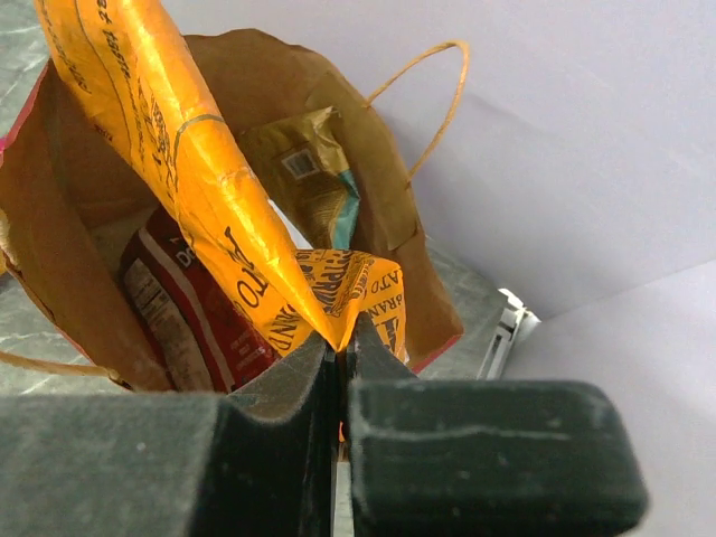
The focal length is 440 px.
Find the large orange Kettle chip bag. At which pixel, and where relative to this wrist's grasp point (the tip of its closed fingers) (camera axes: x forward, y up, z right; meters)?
(214, 190), offset (-0.036, 0.036, -0.036)

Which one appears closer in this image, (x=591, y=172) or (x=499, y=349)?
(x=591, y=172)

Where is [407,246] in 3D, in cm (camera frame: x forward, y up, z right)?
(33.7, 1.4, 3.1)

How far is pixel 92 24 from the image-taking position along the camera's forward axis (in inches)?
5.61

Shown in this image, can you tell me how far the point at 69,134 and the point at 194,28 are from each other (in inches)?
10.00

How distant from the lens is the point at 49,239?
28.1 centimetres

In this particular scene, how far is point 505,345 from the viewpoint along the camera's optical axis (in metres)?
0.590

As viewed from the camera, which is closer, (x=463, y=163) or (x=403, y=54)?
(x=403, y=54)

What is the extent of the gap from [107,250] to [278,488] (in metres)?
0.448

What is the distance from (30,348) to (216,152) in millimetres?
443

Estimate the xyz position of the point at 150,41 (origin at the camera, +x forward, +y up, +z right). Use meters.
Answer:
(0.116, 0.059, -0.057)

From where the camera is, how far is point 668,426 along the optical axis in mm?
320

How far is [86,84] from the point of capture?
0.583 feet

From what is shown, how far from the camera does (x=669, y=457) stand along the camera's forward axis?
306 mm

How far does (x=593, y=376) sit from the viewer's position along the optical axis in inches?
16.81

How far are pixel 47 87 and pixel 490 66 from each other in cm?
29.6

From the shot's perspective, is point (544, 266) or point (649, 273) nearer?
point (649, 273)

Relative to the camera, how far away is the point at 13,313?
17.04 inches

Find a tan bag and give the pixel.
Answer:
[308,168]
